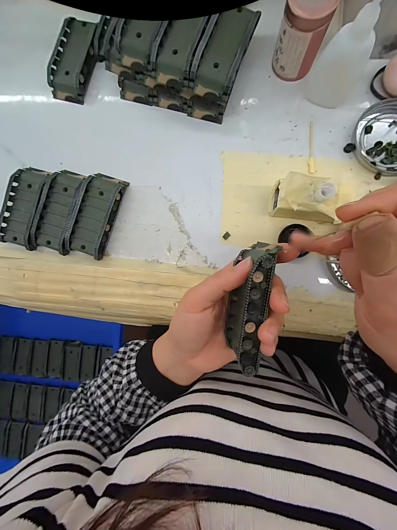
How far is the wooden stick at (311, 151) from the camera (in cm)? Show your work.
Edge pixels: (309, 122), (311, 174)
Physical span ≈ 5.7 cm
Span in pixels = √((311 - 309)² + (174 - 122)²) = 52 px
Focal length ≈ 220 px
Depth = focal length × physical span / span in pixels = 220 × 5.7 / 52 = 24.1 cm
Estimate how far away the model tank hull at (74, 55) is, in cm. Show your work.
Edge pixels: (85, 21), (60, 100)
Physical span ≈ 10.3 cm
Span in pixels = √((85 - 60)² + (100 - 21)²) = 83 px
Depth = focal length × physical span / span in pixels = 220 × 10.3 / 83 = 27.3 cm
